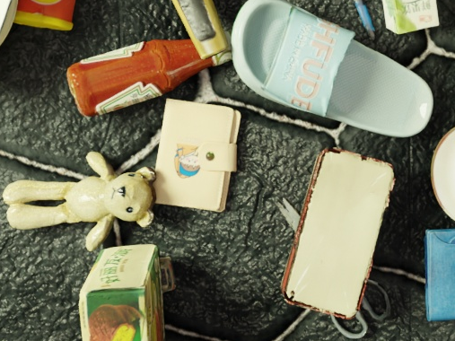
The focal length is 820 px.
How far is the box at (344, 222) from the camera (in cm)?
87.6
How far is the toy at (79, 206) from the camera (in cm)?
86.4
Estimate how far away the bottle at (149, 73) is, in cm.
88.4
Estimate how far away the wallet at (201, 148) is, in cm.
89.9
